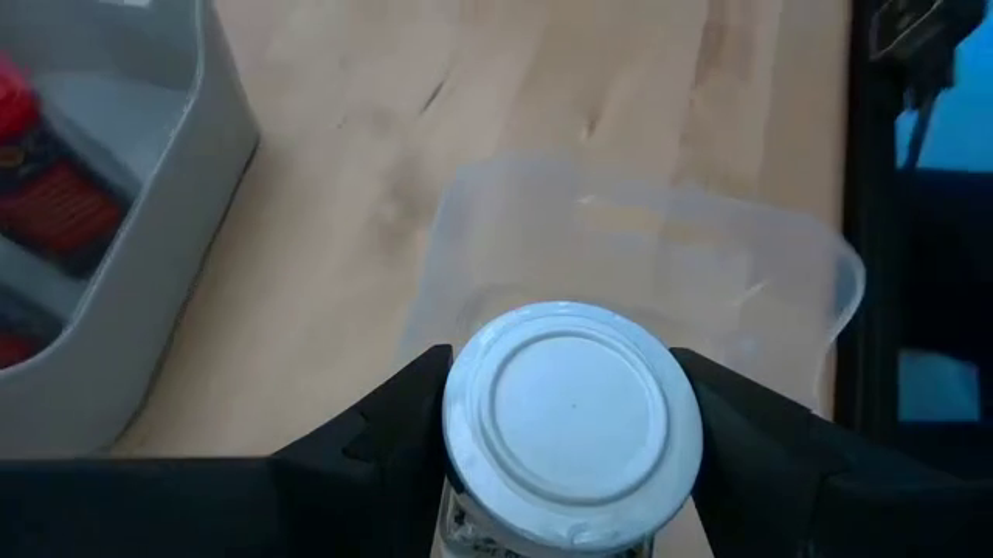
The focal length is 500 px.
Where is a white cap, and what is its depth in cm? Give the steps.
Location: (574, 434)
Edge pixels: (444, 427), (700, 427)
Span in pixels = 700 − 444 = 256 px
Actual span ≈ 4.1 cm
Depth = focal length × actual span ÷ span in pixels = 500 × 4.1 ÷ 256 = 8.0 cm
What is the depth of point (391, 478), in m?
0.066
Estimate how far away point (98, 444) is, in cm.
19.4
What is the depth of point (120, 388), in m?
0.192
